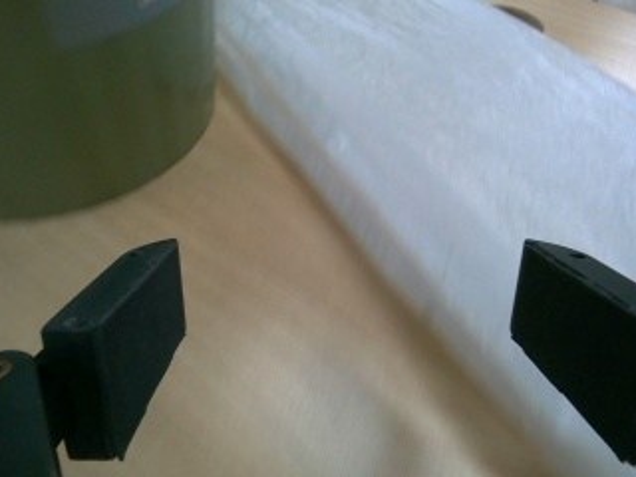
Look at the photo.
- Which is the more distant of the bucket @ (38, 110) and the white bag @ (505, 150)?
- the white bag
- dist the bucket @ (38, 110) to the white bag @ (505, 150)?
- approximately 20.8 cm
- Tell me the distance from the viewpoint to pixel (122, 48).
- approximately 14.2 cm
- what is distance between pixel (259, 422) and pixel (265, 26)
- approximately 24.9 cm
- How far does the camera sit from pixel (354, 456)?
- approximately 13.2 cm
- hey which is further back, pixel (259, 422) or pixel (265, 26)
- pixel (265, 26)
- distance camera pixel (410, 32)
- approximately 29.5 cm
